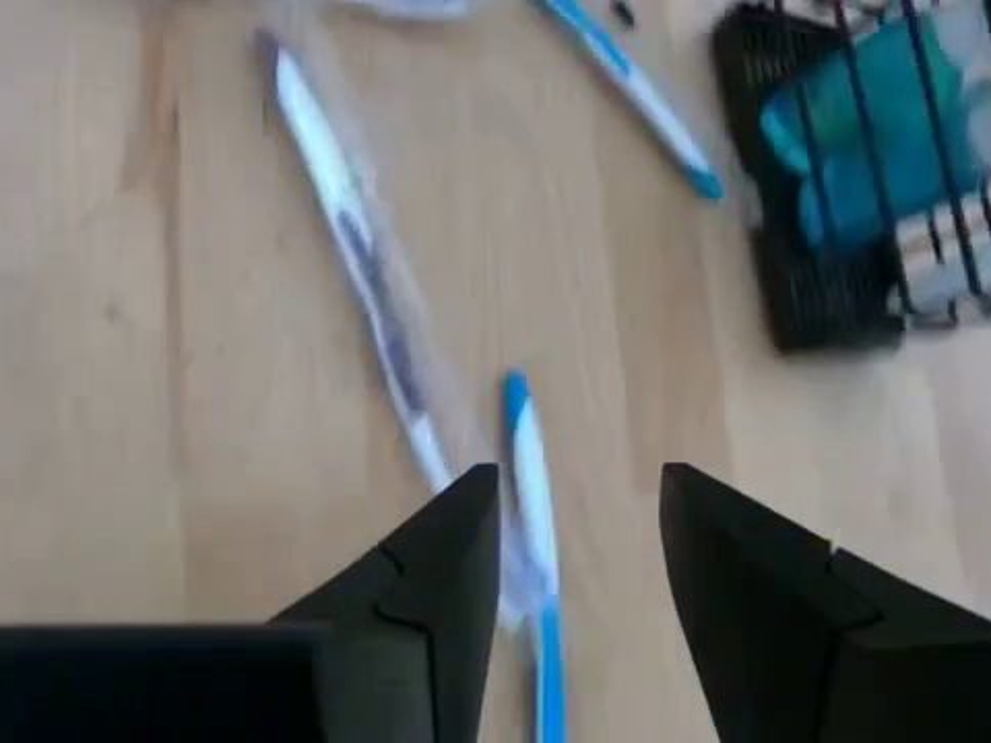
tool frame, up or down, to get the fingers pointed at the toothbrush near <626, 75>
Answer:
up
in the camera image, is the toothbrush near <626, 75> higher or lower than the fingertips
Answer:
higher
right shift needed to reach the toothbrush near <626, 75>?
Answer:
yes
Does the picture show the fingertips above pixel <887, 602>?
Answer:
yes
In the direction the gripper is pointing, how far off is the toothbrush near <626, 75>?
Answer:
approx. 17.7 cm
